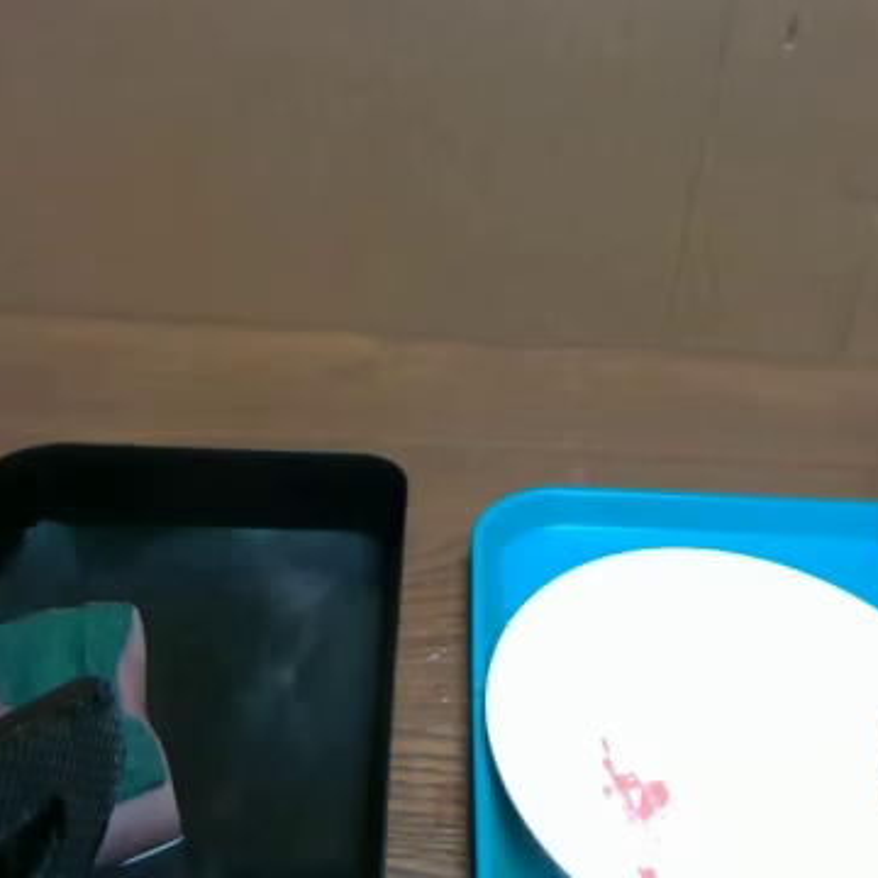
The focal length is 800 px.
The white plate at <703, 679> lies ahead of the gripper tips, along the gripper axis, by 17.5 cm.
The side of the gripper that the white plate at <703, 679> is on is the right.
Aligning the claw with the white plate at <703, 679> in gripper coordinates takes 8.0 cm right and 15.6 cm down.
